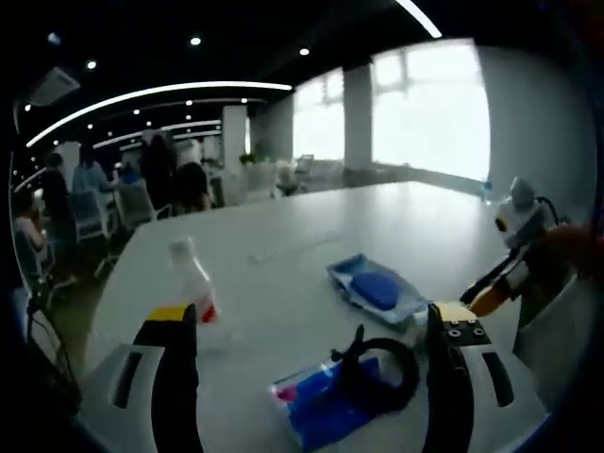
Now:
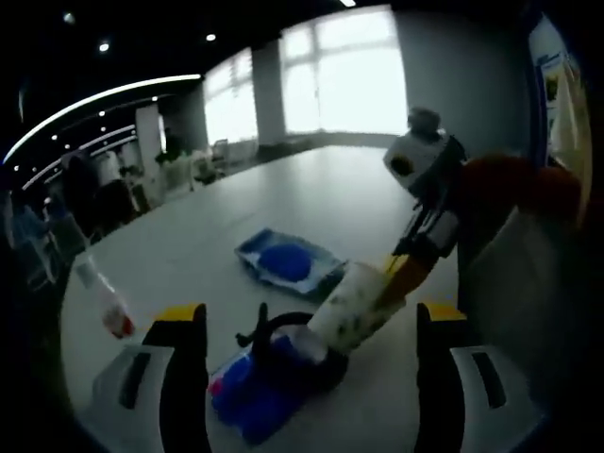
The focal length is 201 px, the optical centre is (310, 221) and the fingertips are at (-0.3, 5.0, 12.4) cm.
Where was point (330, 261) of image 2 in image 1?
[416, 298]
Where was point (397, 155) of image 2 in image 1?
[499, 216]
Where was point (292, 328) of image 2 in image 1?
[381, 352]
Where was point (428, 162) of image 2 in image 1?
[521, 225]
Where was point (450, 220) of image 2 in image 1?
[524, 269]
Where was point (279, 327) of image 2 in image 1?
[370, 349]
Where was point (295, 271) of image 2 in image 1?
[386, 301]
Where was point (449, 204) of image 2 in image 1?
[526, 257]
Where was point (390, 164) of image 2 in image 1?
[494, 222]
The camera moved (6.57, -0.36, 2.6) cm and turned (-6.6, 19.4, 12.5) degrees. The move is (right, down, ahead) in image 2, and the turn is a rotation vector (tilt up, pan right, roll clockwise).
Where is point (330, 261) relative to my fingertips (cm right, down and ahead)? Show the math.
In image 1: (416, 298)
Lens distortion: too large to triangulate
Depth ≈ 35.6 cm
Right of the camera ≈ 3.7 cm
Down from the camera ≈ 7.2 cm
From the fingertips = (right, down, depth) - fingertips = (3.7, 7.2, 35.6) - (-0.3, 5.0, 12.4) = (4.0, 2.2, 23.2) cm
Between the fingers? no
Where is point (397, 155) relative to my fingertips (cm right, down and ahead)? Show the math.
In image 1: (499, 216)
Lens distortion: too large to triangulate
Depth ≈ 18.1 cm
Right of the camera ≈ 8.9 cm
Down from the camera ≈ -6.7 cm
From the fingertips = (right, down, depth) - fingertips = (8.9, -6.7, 18.1) - (-0.3, 5.0, 12.4) = (9.2, -11.7, 5.7) cm
Between the fingers? no
